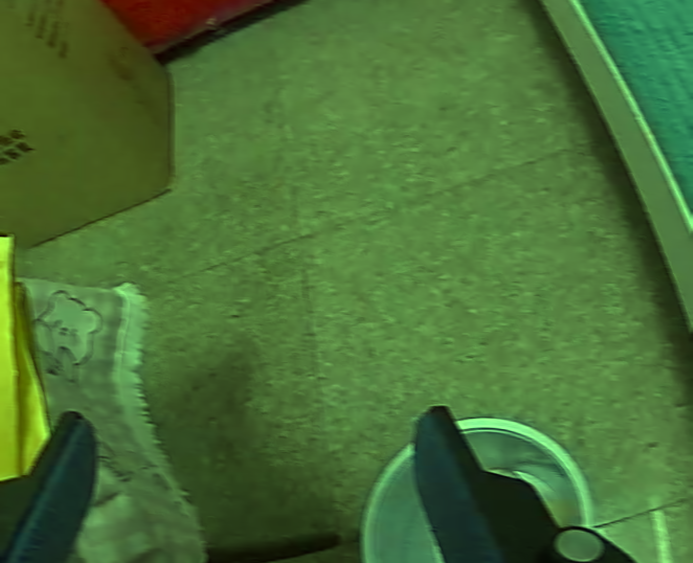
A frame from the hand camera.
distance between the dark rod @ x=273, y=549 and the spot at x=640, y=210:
76 cm.
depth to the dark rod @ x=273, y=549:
86 cm.
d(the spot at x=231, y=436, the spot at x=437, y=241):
48 cm.
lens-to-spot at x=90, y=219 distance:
136 cm.
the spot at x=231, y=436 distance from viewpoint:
106 cm.
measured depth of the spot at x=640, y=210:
97 cm.
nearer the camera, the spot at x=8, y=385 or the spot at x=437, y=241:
The spot at x=8, y=385.
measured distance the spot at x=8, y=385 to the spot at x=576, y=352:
89 cm.
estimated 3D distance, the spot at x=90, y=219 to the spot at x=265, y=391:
61 cm.
